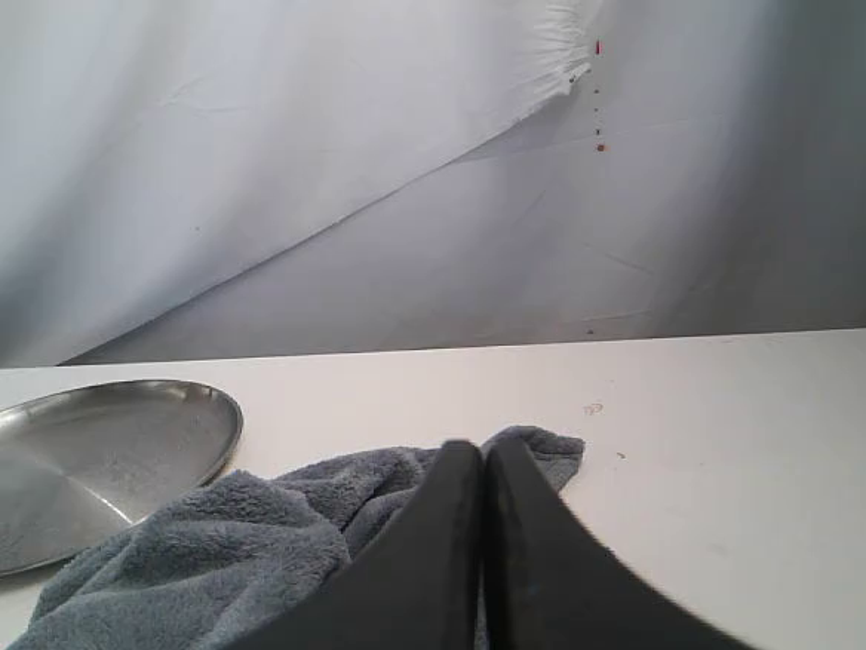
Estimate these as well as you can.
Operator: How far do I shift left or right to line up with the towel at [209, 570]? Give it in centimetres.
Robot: Left 11 cm.
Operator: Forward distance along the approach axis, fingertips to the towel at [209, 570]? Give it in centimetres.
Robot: About 16 cm.
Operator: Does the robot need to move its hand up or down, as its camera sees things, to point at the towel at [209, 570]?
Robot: Down.
